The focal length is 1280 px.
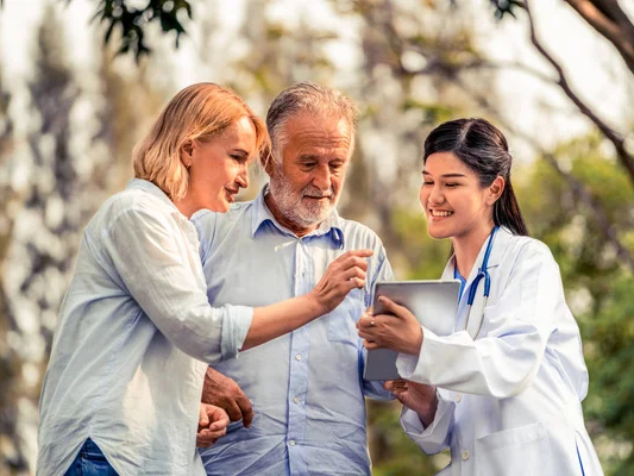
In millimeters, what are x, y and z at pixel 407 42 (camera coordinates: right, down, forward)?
(754, -1632, 10649)

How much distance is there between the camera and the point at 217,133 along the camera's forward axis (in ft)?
13.1

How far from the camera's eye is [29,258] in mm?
28388

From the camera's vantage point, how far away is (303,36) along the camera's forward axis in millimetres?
13898

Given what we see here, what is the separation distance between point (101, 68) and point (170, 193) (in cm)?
2587

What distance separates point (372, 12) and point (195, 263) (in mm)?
7864

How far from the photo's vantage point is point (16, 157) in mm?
28497

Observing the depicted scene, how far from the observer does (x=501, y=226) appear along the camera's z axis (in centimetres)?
423

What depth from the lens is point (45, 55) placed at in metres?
28.6

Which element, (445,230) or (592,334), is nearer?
(445,230)

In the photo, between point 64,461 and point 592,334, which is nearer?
point 64,461

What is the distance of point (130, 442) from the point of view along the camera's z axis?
358cm

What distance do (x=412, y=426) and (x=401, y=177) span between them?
2578 cm

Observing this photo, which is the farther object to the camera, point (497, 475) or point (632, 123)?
point (632, 123)

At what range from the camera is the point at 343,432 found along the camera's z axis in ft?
14.5

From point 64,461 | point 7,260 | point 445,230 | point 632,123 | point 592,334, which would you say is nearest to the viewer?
point 64,461

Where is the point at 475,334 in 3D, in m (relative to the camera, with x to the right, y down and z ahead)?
(0.50, 0.31, 4.03)

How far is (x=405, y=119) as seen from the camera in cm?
2816

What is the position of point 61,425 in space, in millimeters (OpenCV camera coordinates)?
(-717, 525, 3578)

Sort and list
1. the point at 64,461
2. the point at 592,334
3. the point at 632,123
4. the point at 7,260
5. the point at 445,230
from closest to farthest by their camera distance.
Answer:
the point at 64,461
the point at 445,230
the point at 632,123
the point at 592,334
the point at 7,260

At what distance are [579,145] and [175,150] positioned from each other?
1881 centimetres

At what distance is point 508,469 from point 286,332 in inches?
30.8

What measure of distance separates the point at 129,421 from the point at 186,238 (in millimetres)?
601
